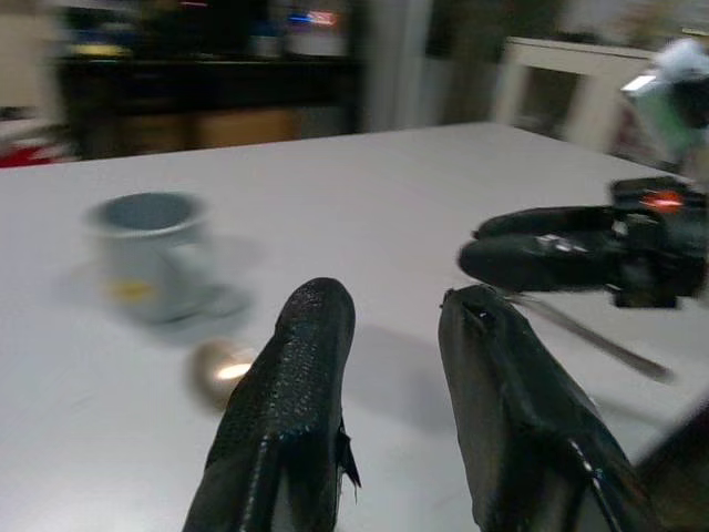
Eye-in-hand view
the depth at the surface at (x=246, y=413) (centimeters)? 6.2cm
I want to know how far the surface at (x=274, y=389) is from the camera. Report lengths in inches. 2.5in
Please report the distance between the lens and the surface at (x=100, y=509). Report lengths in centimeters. 21.3cm
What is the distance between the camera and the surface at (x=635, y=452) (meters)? 0.269m
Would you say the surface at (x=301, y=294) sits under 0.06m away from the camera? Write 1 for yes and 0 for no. 0
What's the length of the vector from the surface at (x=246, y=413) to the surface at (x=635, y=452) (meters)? 0.289m
